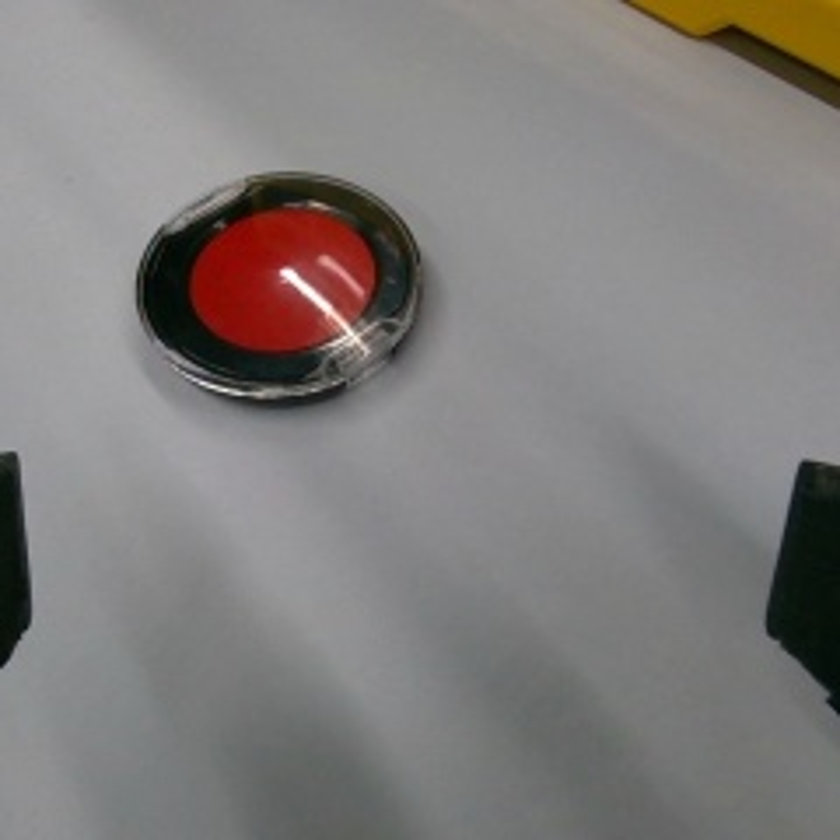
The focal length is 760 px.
What's the red disc's width in millimeters?
39 mm.
Tell me the distance between the camera and the red disc. (in millimeters)
168 mm.
